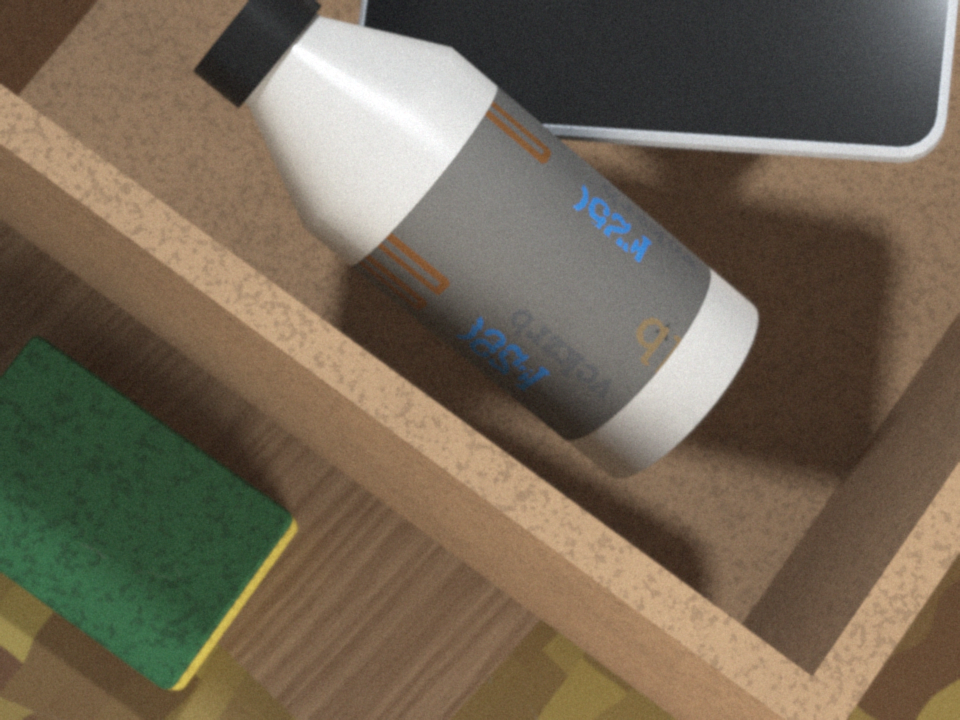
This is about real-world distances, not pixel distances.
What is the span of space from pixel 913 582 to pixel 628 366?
77 mm

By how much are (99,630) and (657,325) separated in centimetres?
20.4

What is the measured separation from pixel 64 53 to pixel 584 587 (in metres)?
0.275

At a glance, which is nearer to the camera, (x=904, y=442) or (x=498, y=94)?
(x=498, y=94)

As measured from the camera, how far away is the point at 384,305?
0.549 m

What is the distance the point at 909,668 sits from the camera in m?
0.534

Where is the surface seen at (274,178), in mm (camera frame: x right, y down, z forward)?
(-65, -57, 556)

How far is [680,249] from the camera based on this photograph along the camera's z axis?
408 mm

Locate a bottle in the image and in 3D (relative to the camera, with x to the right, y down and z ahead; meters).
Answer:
(487,229), at (0.002, -0.028, 0.385)

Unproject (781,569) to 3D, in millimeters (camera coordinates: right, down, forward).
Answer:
(91, 63, 532)

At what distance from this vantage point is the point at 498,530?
40.4 cm

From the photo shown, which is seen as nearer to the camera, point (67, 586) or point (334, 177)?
point (334, 177)

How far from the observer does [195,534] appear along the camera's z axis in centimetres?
51.1

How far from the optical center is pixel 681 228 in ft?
1.824

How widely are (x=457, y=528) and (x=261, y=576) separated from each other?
0.298ft

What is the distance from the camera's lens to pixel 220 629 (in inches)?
20.42

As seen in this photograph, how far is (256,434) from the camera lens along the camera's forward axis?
0.543 metres

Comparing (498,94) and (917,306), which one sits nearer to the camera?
(498,94)
